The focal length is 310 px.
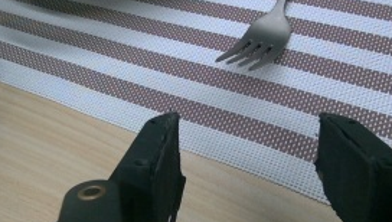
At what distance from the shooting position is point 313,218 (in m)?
0.12

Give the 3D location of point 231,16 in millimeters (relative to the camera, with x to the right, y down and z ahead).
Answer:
(21, -56, 185)

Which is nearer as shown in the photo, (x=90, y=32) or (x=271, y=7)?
(x=271, y=7)

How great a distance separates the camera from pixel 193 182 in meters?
0.14

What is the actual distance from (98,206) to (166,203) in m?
0.02

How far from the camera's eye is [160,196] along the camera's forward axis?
0.245ft

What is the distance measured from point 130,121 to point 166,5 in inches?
3.27

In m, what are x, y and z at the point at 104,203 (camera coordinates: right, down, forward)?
(-0.018, 0.019, 0.064)

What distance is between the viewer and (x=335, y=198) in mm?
85

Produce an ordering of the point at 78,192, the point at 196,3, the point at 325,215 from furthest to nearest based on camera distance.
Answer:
1. the point at 196,3
2. the point at 325,215
3. the point at 78,192

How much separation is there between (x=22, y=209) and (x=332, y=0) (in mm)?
197

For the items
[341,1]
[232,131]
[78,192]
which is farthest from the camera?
[341,1]

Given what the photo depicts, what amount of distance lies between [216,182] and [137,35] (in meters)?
0.10

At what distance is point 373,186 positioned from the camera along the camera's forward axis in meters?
0.06

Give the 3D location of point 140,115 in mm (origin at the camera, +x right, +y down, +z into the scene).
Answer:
(-28, 3, 166)

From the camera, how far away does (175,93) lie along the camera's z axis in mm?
168

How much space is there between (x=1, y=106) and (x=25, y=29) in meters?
0.06

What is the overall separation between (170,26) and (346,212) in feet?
0.49

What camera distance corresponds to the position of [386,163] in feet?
0.21

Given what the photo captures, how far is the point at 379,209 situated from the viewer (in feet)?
0.21

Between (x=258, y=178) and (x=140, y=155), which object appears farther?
(x=258, y=178)

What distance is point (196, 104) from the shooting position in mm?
162

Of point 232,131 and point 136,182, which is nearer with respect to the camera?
point 136,182
